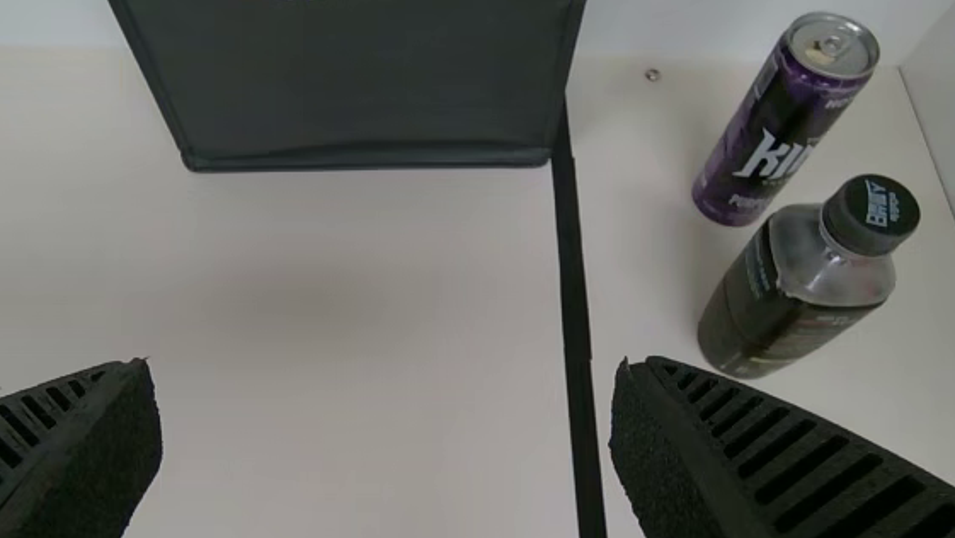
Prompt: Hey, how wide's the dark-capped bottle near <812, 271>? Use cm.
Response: Looks like 7.7 cm.

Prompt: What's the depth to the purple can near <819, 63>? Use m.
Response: About 0.390 m.

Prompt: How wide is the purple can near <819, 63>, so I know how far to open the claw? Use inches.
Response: It's about 2.1 in across.

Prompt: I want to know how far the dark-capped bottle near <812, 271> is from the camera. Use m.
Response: The depth is 0.356 m.

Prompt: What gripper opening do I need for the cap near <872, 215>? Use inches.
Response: Around 1.6 in across.

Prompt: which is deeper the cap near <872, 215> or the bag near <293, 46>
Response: The bag, I'd say.

